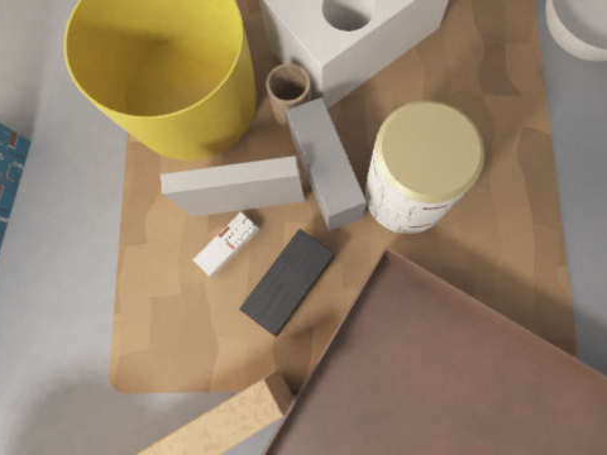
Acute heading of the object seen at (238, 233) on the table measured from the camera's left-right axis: 47°
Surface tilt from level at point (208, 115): 88°
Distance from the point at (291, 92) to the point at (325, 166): 4.1 in
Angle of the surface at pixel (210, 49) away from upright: 90°
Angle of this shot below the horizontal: 77°
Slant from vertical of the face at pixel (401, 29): 0°
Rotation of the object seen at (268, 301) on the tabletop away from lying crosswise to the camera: 53°
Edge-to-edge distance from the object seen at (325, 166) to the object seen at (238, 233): 2.2 in
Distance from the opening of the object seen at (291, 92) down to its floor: 1.9 in
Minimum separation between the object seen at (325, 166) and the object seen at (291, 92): 0.2 in
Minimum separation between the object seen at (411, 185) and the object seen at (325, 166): 0.3 in
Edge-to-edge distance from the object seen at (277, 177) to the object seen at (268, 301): 1.1 in
